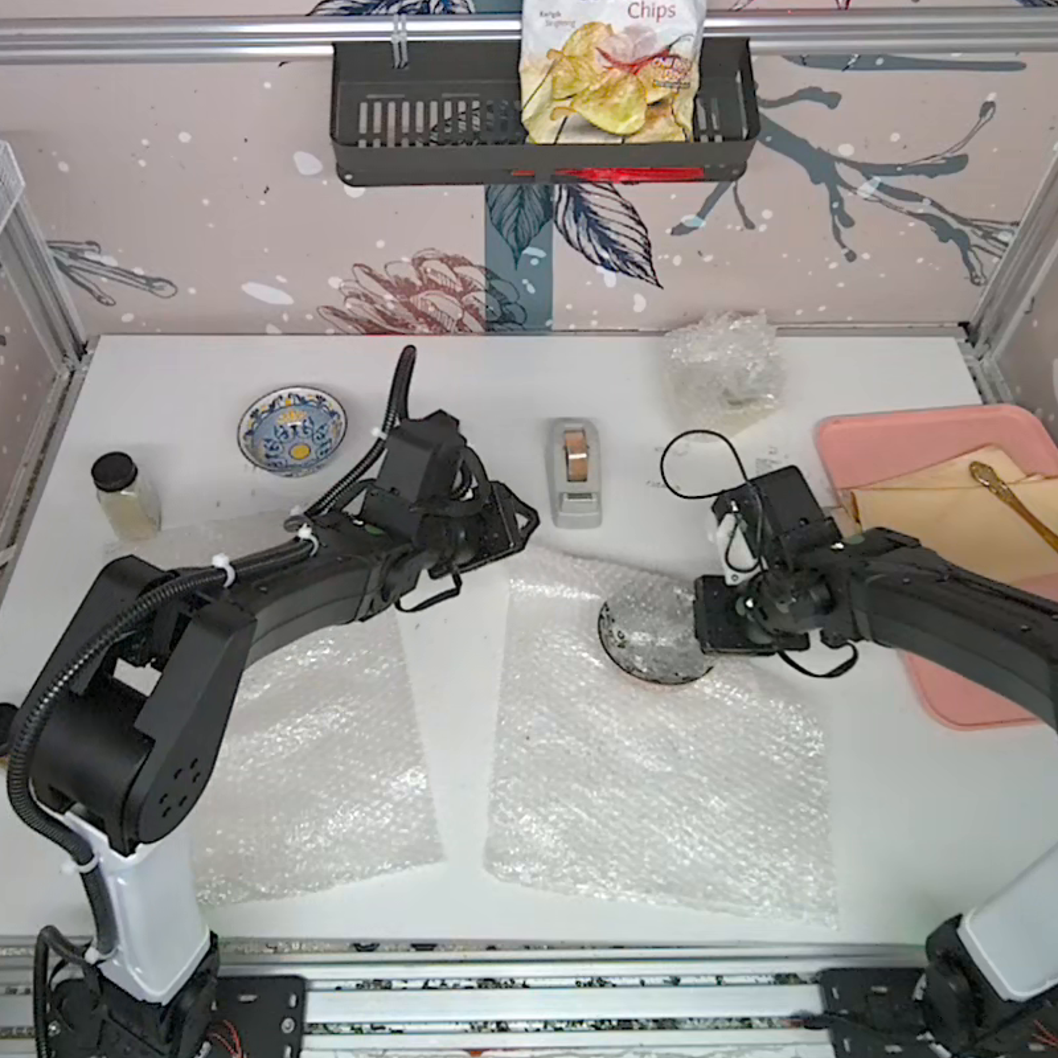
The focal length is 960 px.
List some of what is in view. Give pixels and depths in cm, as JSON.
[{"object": "gold spoon", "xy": [979, 470], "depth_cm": 108.4}]
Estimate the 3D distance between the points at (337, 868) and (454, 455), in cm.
37.1
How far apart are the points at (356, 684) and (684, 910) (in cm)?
35.0
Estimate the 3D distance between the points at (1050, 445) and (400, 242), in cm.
79.4
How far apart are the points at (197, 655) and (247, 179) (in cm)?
72.1
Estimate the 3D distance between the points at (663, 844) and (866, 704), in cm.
23.9
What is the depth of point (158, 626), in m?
0.545
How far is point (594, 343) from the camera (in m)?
1.264
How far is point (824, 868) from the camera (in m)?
0.821
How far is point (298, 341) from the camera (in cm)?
125.1
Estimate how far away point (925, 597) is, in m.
0.607
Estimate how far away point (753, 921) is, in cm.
79.7
